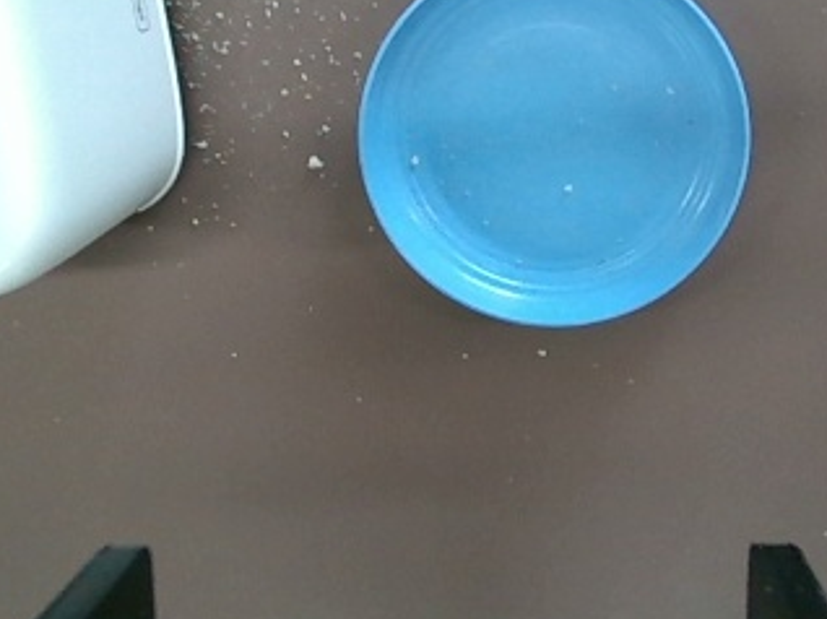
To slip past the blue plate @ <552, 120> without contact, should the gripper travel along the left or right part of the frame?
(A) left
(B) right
A
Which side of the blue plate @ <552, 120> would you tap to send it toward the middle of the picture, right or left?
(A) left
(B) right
B
